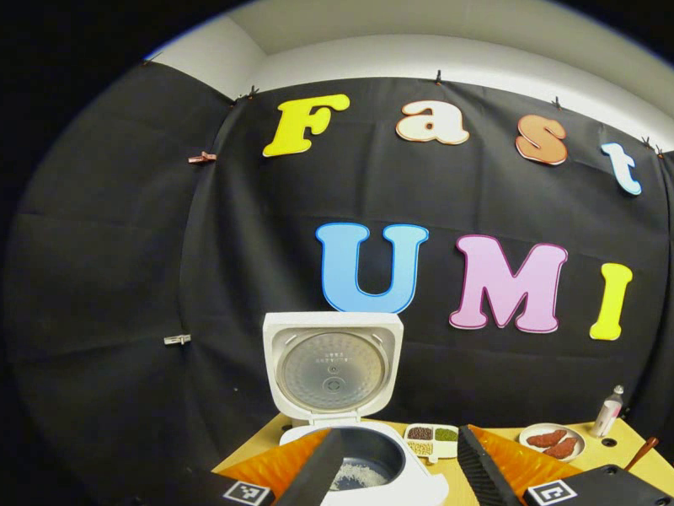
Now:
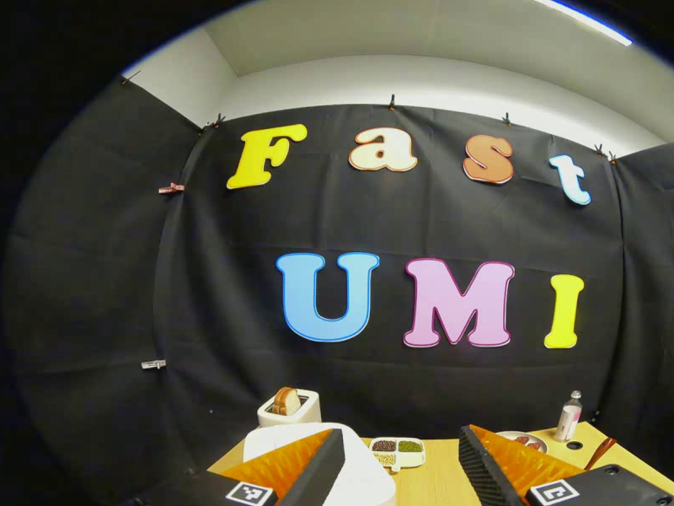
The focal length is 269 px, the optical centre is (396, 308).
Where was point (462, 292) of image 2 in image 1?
[513, 273]
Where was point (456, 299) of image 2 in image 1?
[507, 280]
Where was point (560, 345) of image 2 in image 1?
[604, 336]
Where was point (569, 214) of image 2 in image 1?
[621, 203]
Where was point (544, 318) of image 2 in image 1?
[592, 307]
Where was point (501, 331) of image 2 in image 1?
[550, 316]
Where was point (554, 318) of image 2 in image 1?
[602, 308]
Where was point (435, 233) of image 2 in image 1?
[487, 209]
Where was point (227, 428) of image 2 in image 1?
[253, 408]
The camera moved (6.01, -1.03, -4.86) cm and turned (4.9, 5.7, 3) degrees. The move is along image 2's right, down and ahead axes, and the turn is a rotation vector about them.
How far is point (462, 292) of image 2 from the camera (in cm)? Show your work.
In image 1: (513, 273)
Lens distortion: too large to triangulate
Estimated depth ≈ 80.7 cm
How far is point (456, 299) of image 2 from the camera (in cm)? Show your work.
In image 1: (507, 280)
Lens distortion: too large to triangulate
Estimated depth ≈ 80.7 cm
